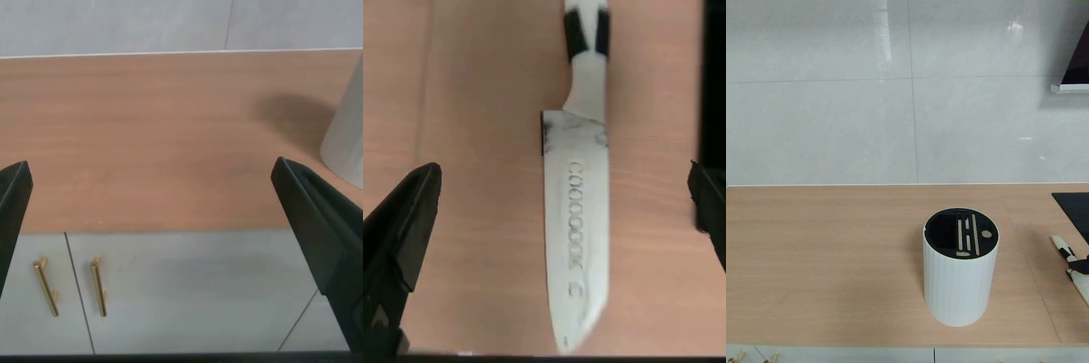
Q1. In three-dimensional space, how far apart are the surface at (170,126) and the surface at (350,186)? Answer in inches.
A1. ~11.2 in

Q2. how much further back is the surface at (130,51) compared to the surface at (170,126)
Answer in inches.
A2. ~10.6 in

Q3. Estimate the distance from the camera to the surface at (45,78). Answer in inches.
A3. ~27.9 in

